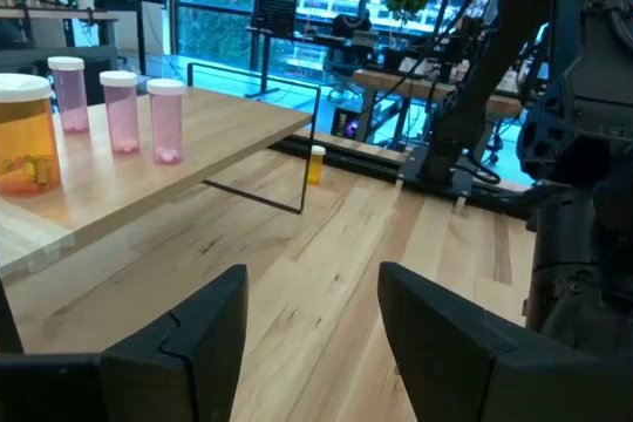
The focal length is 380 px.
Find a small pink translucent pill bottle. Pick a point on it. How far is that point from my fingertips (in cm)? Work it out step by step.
Where the fingertips would meet: at (313, 281), depth ≈ 11.0 cm
Small pink translucent pill bottle: at (165, 89), depth ≈ 27.7 cm
Ahead = object depth - fingertip depth = 27.7 - 11.0 = 16.7 cm
Right of the fingertips ≈ -9.2 cm
Down from the fingertips ≈ -11.1 cm
Distance = √(ahead² + right² + down²) = √(16.7² + (-9.2)² + (-11.1)²) = 22.1 cm
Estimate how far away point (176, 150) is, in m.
0.307
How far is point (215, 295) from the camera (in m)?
0.083
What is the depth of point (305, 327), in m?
0.365
